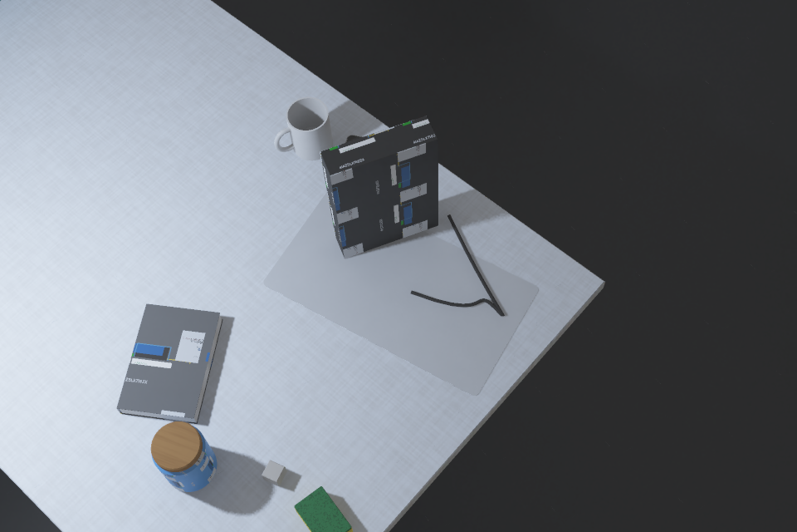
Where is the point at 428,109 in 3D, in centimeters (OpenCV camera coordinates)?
(9.1, -46.9, 312.0)

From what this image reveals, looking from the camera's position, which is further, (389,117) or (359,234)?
(389,117)

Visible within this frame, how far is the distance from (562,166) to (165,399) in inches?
62.25

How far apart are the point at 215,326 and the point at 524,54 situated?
1699 mm

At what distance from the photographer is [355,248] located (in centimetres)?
192.8

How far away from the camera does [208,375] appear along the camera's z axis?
6.057 ft

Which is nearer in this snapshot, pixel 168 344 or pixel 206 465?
pixel 206 465

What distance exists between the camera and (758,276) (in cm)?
282.4

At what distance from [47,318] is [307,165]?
0.566 m

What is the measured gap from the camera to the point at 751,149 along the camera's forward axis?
3013mm

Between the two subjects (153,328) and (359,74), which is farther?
(359,74)

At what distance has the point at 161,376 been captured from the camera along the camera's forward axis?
181.8 cm

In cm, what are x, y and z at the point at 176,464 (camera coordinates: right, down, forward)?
(-35.1, 31.3, 164.7)

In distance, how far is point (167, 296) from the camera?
1.923 m

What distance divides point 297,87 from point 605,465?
1.217 m

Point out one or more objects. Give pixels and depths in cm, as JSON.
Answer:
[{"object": "book", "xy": [170, 363], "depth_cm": 182.9}, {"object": "box", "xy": [383, 186], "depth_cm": 177.8}]

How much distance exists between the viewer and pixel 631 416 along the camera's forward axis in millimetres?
2653

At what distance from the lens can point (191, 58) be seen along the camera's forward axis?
2.179 m
